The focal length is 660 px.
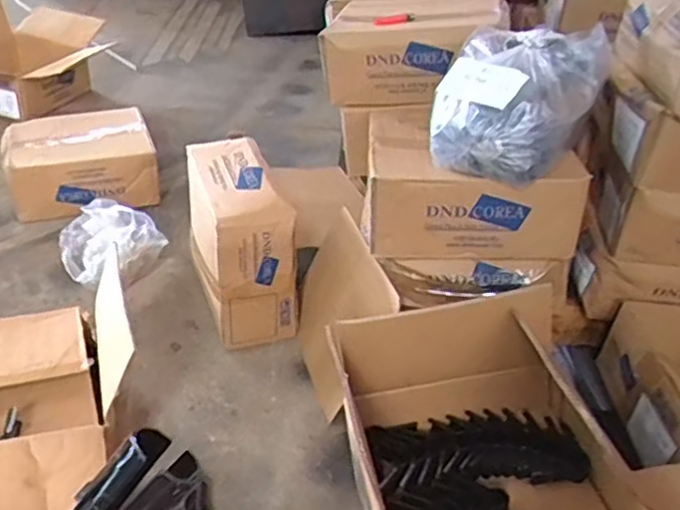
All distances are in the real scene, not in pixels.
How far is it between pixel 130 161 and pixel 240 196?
0.546 m

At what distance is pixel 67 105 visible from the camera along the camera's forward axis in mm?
2215

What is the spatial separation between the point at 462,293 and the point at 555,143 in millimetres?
277

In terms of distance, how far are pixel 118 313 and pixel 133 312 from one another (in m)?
0.346

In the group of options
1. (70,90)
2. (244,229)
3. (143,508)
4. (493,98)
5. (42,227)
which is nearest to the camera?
(143,508)

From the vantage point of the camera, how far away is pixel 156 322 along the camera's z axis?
1.292 m

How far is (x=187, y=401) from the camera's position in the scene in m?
1.124

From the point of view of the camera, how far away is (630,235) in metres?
0.994

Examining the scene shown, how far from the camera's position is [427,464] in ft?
2.945

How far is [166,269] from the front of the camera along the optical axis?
144.8 centimetres

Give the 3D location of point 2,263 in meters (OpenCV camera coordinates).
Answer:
(-0.725, 0.018, 1.421)

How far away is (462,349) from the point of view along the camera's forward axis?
938mm

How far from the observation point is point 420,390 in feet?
3.210

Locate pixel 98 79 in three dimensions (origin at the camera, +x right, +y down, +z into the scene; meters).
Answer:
(-0.927, -0.674, 2.536)

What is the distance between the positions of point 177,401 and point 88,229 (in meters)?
0.476

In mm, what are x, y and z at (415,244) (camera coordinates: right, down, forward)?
(117, -16, 1023)

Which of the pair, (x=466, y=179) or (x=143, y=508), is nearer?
(x=143, y=508)

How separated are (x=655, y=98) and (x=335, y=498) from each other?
0.721 metres

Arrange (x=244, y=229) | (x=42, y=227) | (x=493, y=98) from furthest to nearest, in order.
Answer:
(x=42, y=227), (x=244, y=229), (x=493, y=98)

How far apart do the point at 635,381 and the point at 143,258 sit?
961 mm

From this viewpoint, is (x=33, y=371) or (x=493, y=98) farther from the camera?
(x=33, y=371)

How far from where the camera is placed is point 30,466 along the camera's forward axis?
0.854m

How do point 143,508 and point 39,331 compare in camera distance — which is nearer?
point 143,508
